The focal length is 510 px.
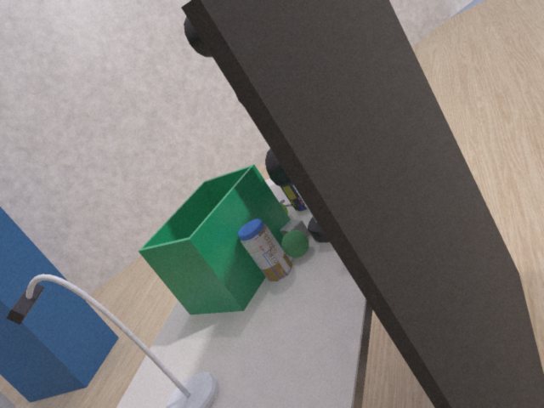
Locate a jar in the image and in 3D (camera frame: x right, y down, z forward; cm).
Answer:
(265,250), at (-1.5, 10.6, 118.0)

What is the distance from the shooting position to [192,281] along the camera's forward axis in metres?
1.219

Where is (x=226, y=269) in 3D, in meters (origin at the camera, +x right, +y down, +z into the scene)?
(-0.104, 0.149, 1.179)

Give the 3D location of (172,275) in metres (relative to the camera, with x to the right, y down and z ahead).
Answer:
(-0.242, 0.174, 1.245)

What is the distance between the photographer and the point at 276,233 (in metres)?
1.329

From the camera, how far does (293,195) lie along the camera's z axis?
144.5cm

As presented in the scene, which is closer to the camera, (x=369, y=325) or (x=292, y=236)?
(x=369, y=325)

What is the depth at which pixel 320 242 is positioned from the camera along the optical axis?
126.2 centimetres

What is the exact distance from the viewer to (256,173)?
4.315 feet

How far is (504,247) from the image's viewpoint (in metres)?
1.731

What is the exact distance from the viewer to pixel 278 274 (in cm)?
120.6

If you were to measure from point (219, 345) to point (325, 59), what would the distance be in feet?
2.242

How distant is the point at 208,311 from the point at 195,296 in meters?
0.053

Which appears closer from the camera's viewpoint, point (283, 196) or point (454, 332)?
point (454, 332)

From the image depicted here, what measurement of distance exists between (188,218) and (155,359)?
47.8 cm

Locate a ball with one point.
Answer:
(295, 243)

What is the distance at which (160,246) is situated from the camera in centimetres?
119.0

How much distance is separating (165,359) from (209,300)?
0.554 ft

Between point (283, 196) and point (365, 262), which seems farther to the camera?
point (283, 196)
